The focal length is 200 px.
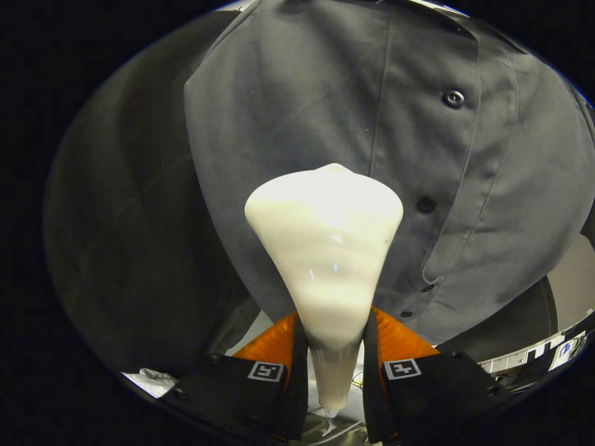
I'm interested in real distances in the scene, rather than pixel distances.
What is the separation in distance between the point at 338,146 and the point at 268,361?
18.1 cm

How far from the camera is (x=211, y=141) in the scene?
0.19 metres

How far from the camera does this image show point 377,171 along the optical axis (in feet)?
0.51

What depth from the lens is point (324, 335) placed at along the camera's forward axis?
0.11m

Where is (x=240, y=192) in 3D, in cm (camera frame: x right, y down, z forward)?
(-6.3, -3.7, 20.9)

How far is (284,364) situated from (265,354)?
1.7cm

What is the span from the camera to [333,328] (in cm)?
10.6

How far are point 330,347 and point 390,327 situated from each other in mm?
42

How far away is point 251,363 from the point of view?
6.9 cm

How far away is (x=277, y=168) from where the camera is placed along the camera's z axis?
18.4cm

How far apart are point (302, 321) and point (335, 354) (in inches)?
1.38

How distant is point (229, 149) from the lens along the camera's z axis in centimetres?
19.1

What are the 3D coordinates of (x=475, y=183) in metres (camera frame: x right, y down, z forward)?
(0.152, -0.042, 0.120)

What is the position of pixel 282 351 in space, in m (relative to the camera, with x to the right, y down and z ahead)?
(-0.012, 0.079, 0.087)

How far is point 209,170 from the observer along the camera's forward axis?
8.21 inches

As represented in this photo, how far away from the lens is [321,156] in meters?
0.16
